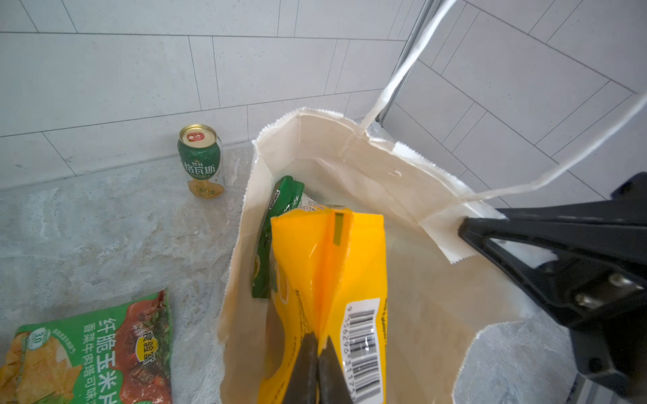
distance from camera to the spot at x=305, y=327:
3.6 in
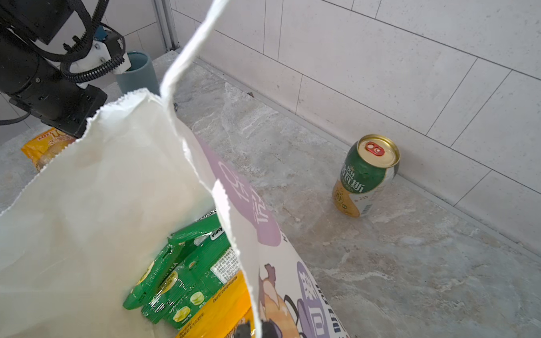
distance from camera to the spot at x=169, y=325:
12.2 in
